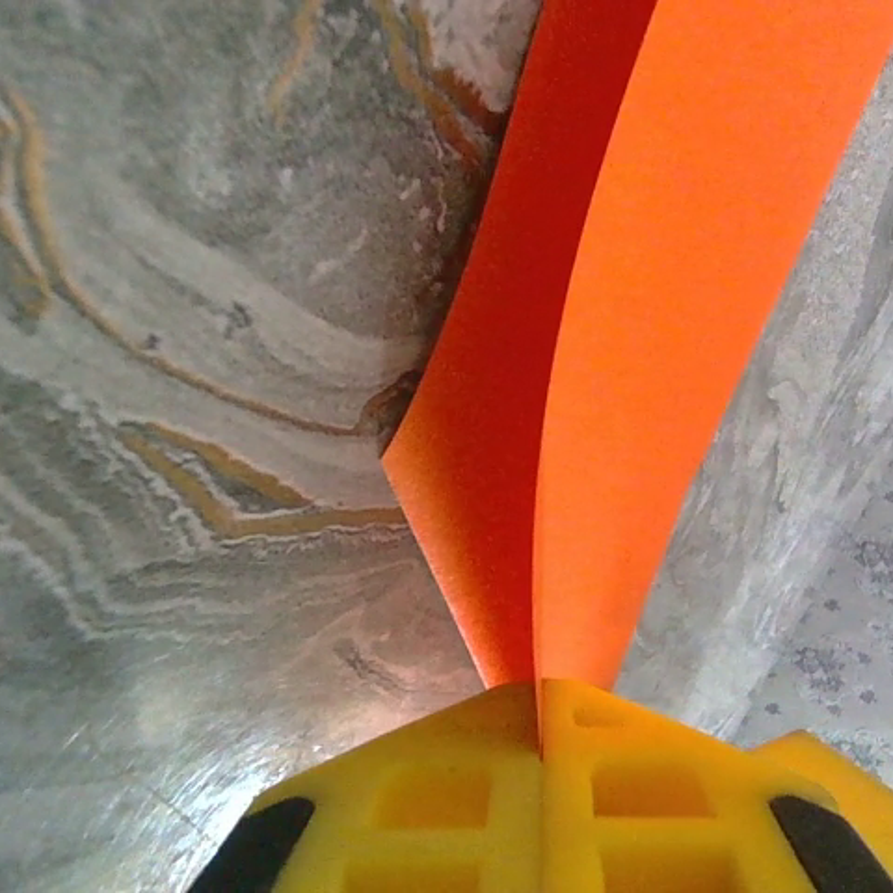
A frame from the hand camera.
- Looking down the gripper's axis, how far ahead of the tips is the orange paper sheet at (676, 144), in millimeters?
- 25 mm along the approach axis.
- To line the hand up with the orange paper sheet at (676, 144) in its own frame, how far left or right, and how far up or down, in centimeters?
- It's 1.6 cm to the right and 6.7 cm up.
